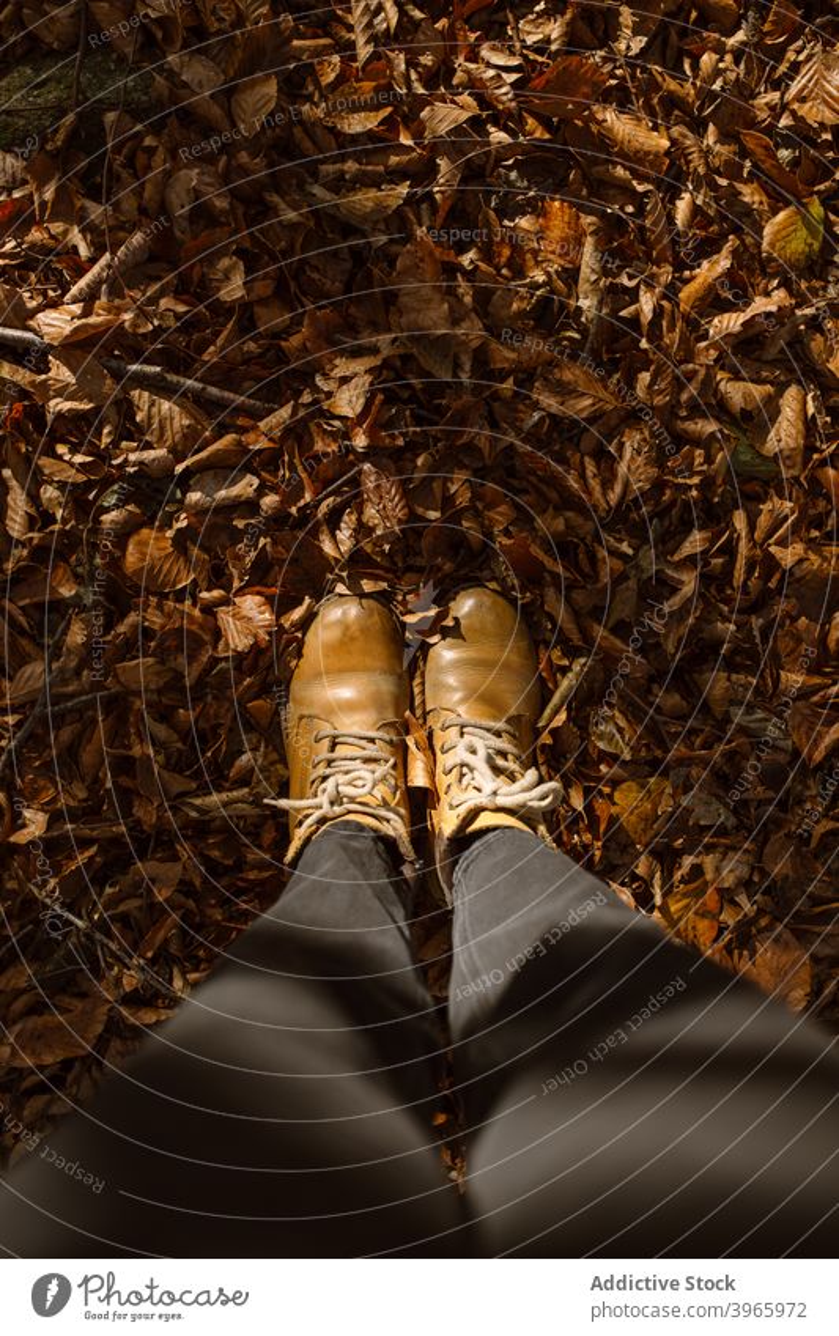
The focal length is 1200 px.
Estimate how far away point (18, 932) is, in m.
0.958
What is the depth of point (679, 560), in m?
0.988
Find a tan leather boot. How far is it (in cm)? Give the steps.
Position in the image: (485, 724)
Edges: (447, 885), (482, 589)
Apparent span = √((482 - 447)² + (885 - 589)²) = 298 px
Real span ≈ 24.9 cm
Depth = focal length · real span / apparent span = 1200 · 24.9 / 298 = 100.3 cm
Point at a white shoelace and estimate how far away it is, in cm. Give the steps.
Position in the image: (348, 781)
Edges: (284, 811), (394, 741)
Apparent span = √((394 - 284)² + (811 - 741)²) = 130 px
Real span ≈ 10.4 cm
Depth = focal length · real span / apparent span = 1200 · 10.4 / 130 = 96.0 cm
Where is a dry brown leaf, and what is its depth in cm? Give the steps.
Position in the image: (773, 965)
Edges: (717, 951), (811, 987)
Apparent span = √((811 - 717)² + (987 - 951)²) = 101 px
Real span ≈ 8.1 cm
Depth = focal length · real span / apparent span = 1200 · 8.1 / 101 = 96.2 cm
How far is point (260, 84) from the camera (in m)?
0.968
